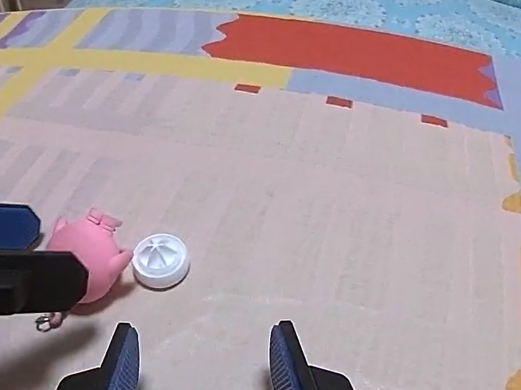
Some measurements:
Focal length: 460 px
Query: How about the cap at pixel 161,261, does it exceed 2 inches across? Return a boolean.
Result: False
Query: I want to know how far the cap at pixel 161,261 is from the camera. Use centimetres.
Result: Looks like 16.1 centimetres.
